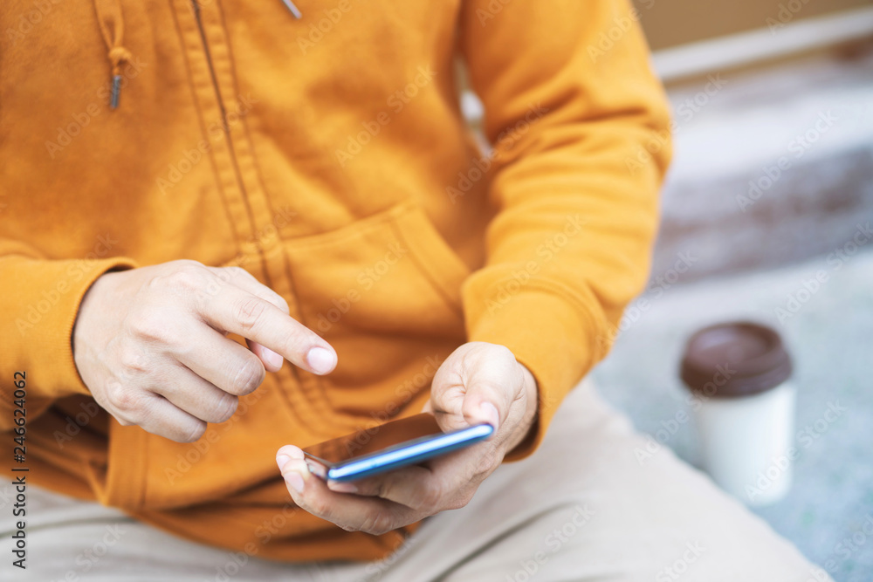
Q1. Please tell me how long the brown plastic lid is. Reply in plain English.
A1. Estimated 9.4 cm.

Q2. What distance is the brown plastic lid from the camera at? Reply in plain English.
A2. It's about 86.8 cm away.

